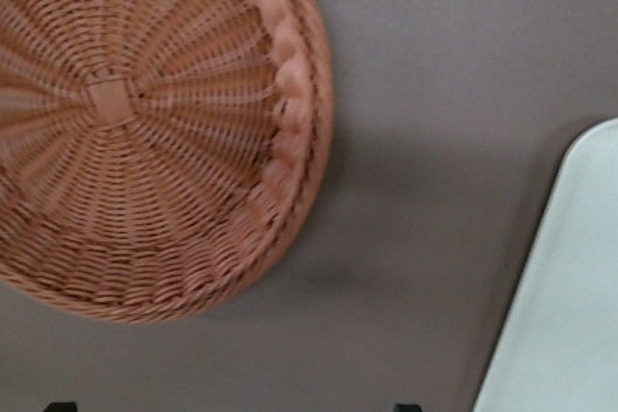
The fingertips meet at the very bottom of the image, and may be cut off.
Q: What is the forward (approach-axis) distance from the jaw tips to the basket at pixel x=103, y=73?
A) 6.4 cm
B) 14.6 cm
C) 9.7 cm
D) 22.0 cm
A: D
Q: Work out how far left or right the basket is from the claw.
A) 10.6 cm right
B) 10.6 cm left
A: B
Q: How much up or down, in tool terms, separates the jaws' aim from the basket?
A) 13.0 cm down
B) 13.0 cm up
A: B
